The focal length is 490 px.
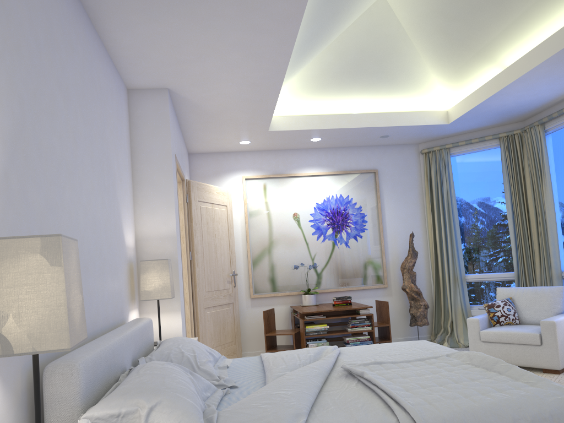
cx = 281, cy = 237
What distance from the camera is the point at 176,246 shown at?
3.67 m

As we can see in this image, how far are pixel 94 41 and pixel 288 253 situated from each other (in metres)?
3.57

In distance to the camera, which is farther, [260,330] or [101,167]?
[260,330]

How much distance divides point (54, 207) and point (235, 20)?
1572 mm

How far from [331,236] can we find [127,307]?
324 cm

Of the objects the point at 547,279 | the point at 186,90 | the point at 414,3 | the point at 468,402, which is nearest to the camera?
the point at 468,402

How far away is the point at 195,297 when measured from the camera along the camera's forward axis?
16.0 feet

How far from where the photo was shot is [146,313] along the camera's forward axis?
142 inches

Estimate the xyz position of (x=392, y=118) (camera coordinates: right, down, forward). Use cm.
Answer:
(119, -129, 528)

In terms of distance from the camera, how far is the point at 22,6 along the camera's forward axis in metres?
1.71

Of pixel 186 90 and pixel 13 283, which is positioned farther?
pixel 186 90

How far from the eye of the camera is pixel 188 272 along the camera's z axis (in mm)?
4830

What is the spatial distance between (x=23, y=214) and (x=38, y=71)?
0.60m

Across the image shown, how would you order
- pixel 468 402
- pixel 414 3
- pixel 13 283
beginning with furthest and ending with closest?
pixel 414 3, pixel 468 402, pixel 13 283

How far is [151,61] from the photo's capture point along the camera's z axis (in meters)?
3.27

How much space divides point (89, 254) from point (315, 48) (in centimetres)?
306

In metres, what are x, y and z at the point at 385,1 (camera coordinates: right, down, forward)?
(0.92, -2.11, 4.36)

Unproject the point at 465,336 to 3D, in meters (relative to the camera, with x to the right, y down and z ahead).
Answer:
(2.15, 1.16, 5.72)

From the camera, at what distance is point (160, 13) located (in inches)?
105

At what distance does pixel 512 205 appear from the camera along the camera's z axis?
551 centimetres

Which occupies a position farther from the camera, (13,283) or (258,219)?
(258,219)

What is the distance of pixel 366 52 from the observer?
15.6 ft

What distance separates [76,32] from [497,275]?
4966mm
